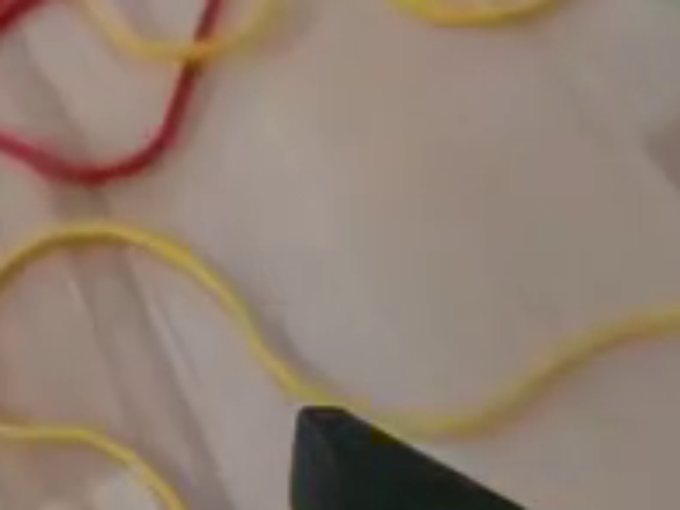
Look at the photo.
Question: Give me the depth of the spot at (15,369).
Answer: 180 millimeters

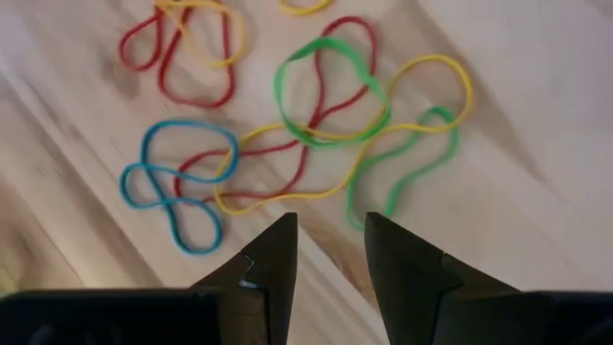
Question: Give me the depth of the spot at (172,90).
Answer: 175 millimeters

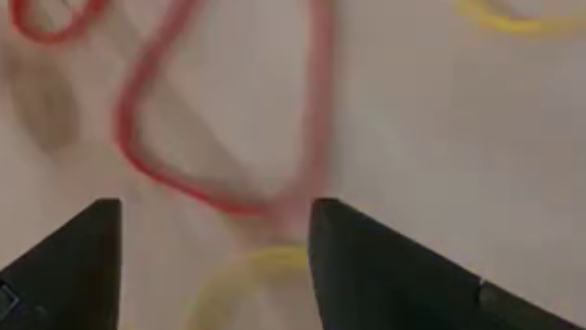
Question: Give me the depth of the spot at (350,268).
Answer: 91 millimeters

